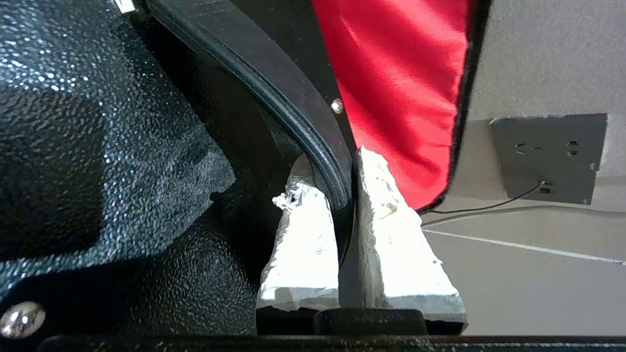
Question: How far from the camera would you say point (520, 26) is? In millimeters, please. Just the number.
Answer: 229

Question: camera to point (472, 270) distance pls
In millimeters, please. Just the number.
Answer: 637

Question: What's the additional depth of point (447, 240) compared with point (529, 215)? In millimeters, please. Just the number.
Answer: 202

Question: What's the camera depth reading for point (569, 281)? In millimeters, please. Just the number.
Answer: 553

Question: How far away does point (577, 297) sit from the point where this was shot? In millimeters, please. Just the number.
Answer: 538

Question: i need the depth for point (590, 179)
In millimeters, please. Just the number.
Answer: 345

